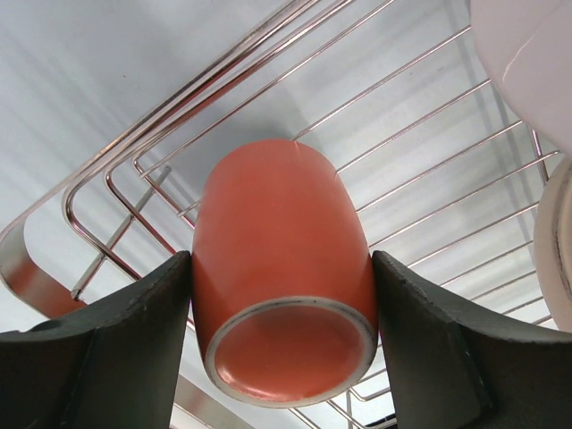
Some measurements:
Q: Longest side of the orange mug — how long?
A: 0.114 m.
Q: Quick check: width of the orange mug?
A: 0.066 m.
